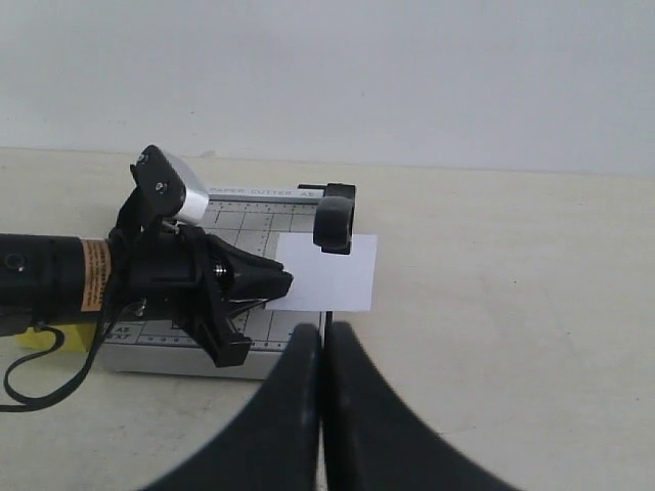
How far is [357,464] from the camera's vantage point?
6.4 centimetres

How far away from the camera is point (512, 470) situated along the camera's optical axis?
1.156ft

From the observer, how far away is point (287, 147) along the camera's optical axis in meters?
0.691

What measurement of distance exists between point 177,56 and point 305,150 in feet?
0.652

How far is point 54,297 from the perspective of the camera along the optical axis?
11.70 inches

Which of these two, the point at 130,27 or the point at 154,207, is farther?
the point at 130,27

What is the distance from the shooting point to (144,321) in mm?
408

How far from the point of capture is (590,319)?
0.466 meters

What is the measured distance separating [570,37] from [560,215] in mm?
202

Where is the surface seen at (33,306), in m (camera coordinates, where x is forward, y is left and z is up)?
(0.293, 0.168, -0.048)

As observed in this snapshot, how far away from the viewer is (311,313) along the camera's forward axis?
0.417 meters

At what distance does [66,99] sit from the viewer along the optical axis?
0.677m

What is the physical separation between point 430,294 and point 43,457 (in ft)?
1.123

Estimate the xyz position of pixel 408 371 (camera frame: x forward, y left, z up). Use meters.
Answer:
(0.417, -0.068, -0.122)

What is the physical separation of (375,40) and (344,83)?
0.064 metres

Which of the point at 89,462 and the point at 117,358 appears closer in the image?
the point at 89,462

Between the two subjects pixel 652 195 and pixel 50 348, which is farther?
pixel 652 195

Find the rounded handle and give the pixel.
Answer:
(335, 219)
